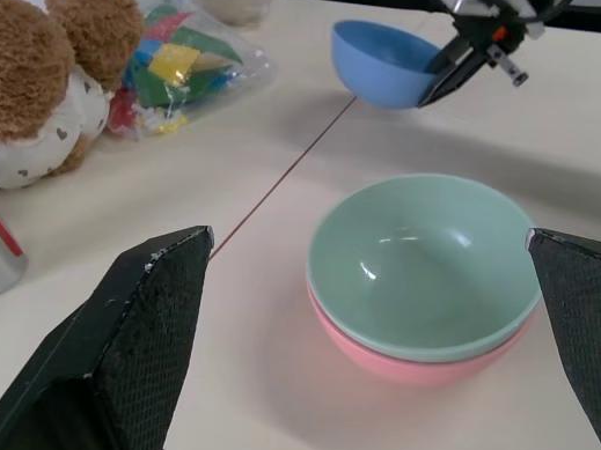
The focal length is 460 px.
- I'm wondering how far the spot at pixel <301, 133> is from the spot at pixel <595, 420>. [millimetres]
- 395 mm.
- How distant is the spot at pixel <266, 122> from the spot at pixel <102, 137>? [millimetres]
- 162 mm.
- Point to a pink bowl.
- <410, 374>
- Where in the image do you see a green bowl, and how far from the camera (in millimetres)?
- <424, 265>, 295 mm
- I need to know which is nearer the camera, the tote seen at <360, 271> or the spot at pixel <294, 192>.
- I can't spot any tote.
